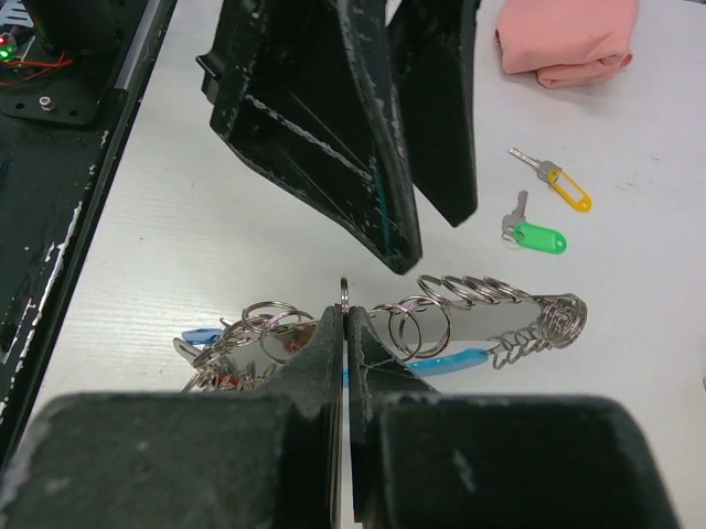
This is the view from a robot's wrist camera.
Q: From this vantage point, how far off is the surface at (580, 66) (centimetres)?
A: 41.6 cm
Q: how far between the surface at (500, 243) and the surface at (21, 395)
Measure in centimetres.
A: 35.2 cm
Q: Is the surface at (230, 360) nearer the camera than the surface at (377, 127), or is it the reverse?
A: The surface at (377, 127)
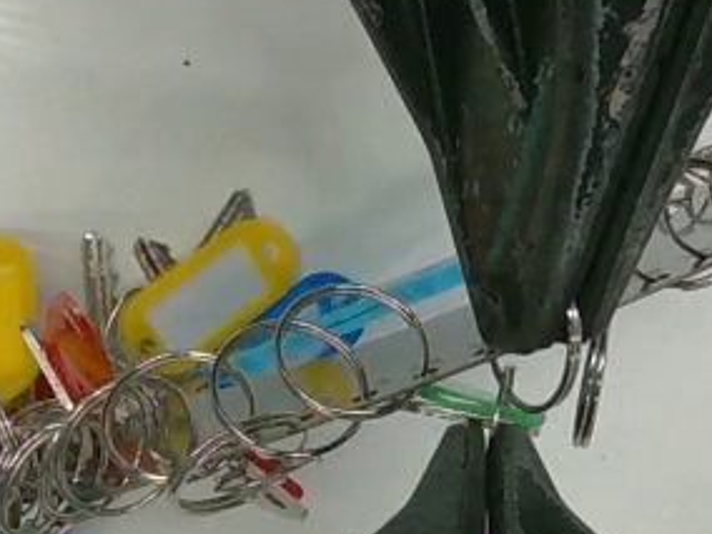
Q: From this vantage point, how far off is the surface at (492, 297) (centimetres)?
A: 12.2 cm
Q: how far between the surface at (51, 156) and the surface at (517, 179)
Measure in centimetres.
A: 15.5 cm
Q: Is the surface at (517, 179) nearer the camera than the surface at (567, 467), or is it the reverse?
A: The surface at (517, 179)
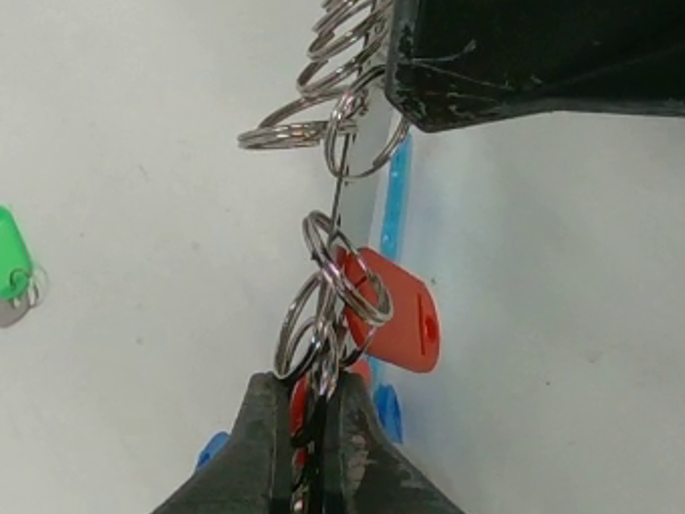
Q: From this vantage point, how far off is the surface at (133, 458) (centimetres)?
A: 29.5 cm
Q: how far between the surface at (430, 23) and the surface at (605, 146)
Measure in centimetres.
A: 16.2 cm
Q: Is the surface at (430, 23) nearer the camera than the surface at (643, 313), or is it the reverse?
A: The surface at (430, 23)
